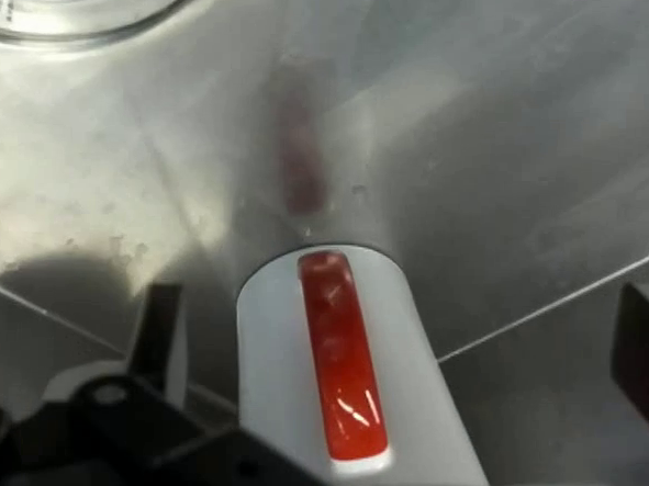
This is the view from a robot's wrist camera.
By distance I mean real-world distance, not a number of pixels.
* **range point (635, 49) to point (108, 236):** 19.2 centimeters
* **closer one (point (635, 49), point (496, 351)):** Point (635, 49)
* **z offset point (237, 406) from point (108, 236):** 9.5 centimeters
* **closer to camera (point (474, 182) vs point (60, 89)):** Point (60, 89)
